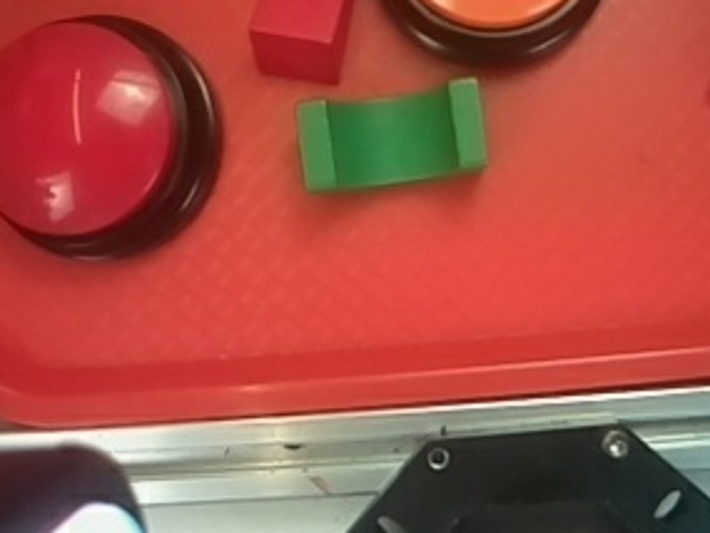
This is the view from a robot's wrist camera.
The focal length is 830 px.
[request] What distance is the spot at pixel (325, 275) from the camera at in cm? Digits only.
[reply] 30.1
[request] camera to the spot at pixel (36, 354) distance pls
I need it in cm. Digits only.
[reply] 31.3
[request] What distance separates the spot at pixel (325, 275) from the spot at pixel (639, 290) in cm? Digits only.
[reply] 11.3
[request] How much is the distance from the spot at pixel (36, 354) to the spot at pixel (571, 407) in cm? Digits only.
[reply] 19.3
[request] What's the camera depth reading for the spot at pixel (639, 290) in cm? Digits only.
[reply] 28.7
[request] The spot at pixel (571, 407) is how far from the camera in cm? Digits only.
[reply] 28.4
